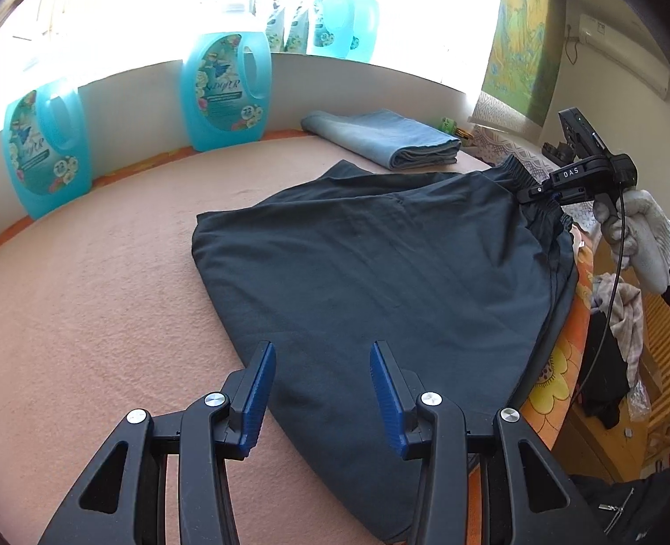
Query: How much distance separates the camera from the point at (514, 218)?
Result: 28 cm
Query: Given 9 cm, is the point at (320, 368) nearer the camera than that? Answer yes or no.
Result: no
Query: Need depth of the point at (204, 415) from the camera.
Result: 6 cm
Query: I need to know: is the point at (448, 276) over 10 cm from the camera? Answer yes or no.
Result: yes
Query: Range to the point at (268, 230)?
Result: 22 cm
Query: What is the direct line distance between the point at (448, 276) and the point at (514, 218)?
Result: 17 cm
